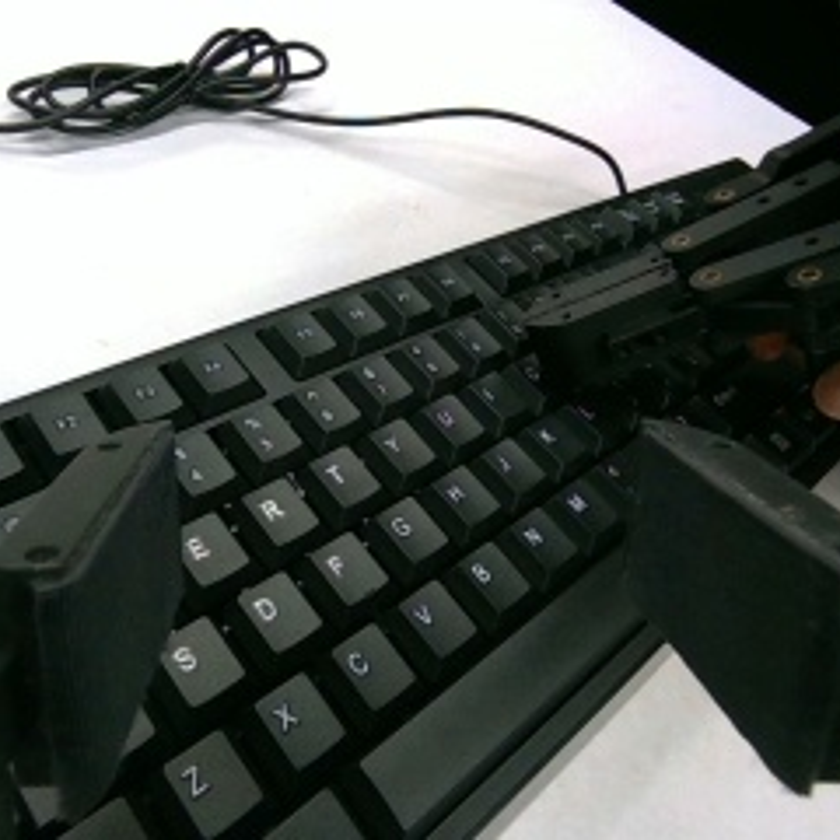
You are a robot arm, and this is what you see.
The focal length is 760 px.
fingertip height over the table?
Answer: 2.9 inches.
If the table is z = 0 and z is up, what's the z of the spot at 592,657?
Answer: 0.7 inches.
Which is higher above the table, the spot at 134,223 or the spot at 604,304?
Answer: The spot at 604,304.
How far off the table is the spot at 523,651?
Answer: 0.7 inches.
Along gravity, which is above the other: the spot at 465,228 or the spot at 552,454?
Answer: The spot at 552,454.
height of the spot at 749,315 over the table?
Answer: 2.6 inches.
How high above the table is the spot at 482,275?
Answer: 0.7 inches.
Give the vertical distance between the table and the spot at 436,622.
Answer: 0.8 inches.
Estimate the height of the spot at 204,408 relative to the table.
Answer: 0.8 inches.
